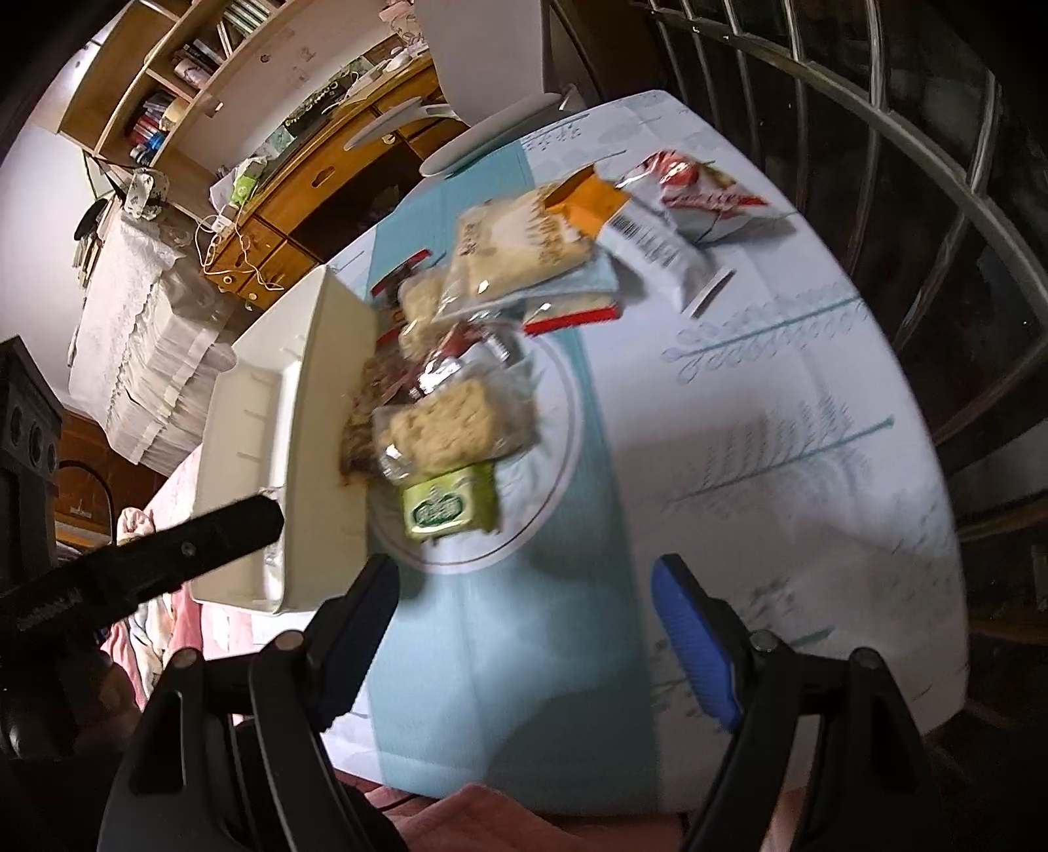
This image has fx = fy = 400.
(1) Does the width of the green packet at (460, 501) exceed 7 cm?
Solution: Nope.
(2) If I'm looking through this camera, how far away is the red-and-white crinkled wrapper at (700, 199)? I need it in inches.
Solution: 7.8 in.
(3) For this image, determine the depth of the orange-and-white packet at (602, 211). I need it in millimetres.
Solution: 228 mm.
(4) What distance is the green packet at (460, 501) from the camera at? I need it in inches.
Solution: 10.2 in.
